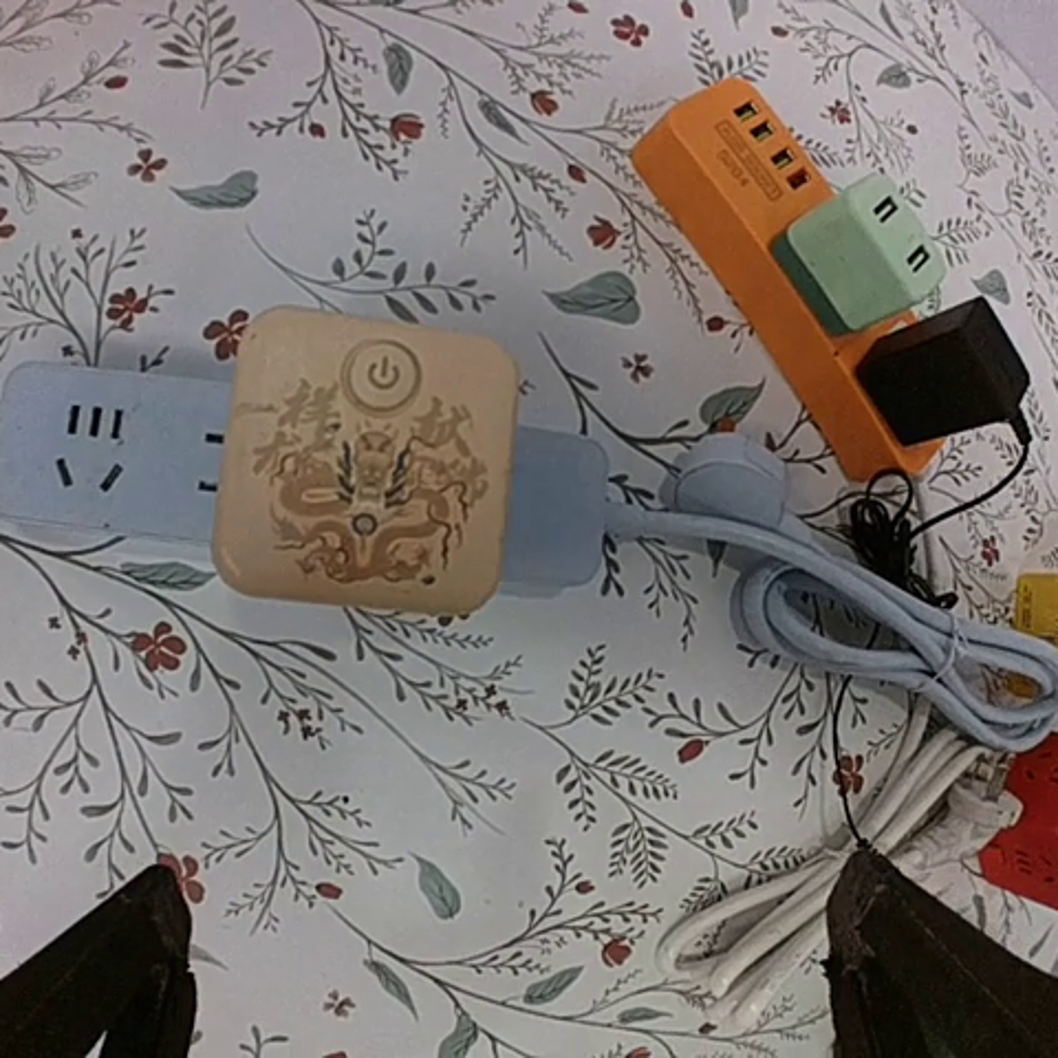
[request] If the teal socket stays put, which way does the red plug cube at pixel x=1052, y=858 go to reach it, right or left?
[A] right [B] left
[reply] B
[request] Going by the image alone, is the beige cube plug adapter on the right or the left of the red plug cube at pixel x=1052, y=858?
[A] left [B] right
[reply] A
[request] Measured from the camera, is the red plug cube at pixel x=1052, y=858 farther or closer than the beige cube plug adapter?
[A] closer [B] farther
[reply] B
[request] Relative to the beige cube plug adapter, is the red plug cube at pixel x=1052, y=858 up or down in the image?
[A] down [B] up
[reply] A
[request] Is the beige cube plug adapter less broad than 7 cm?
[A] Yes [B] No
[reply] A
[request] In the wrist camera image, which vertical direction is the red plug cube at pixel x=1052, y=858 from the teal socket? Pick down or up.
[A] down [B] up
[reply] A
